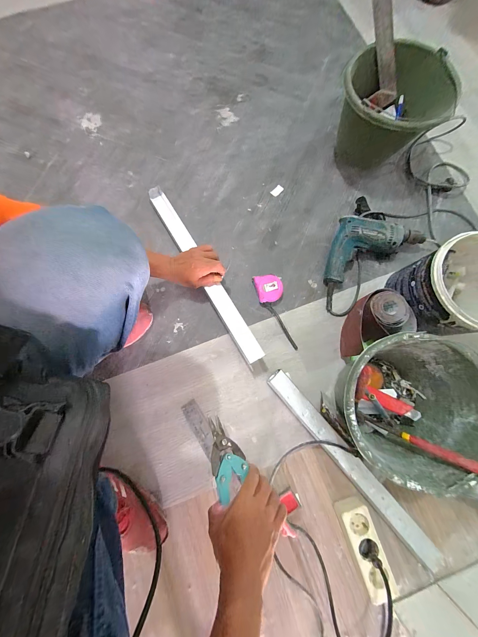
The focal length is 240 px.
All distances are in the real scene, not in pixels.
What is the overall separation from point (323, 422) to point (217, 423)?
0.232m

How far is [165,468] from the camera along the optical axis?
531 millimetres

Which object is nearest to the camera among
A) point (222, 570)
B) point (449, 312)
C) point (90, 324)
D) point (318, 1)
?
point (90, 324)

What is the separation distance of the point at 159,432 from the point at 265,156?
2.548ft

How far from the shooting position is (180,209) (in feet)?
2.084

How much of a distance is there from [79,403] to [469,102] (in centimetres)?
114.2

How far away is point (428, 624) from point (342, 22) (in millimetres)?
1561

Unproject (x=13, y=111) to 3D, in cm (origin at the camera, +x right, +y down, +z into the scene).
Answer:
(-69.5, -63.3, 67.2)

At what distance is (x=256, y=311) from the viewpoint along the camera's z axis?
0.600m

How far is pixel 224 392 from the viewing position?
565 millimetres

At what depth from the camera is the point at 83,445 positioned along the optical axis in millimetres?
177

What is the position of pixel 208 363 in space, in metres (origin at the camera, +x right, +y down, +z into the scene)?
(-0.078, 0.111, 0.577)

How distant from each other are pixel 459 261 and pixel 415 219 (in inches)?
7.37

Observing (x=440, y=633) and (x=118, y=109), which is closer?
(x=440, y=633)

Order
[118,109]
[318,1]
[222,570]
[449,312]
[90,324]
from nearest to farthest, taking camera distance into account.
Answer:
[90,324] < [222,570] < [449,312] < [118,109] < [318,1]

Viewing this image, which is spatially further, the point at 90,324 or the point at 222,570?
the point at 222,570

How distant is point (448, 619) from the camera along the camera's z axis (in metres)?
0.453

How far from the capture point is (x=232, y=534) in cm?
35.9

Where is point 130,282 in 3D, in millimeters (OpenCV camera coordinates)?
(-99, -32, 208)

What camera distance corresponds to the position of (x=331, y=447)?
520 millimetres

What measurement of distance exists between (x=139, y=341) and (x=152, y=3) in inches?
42.25

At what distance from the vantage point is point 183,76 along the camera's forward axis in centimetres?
69.1
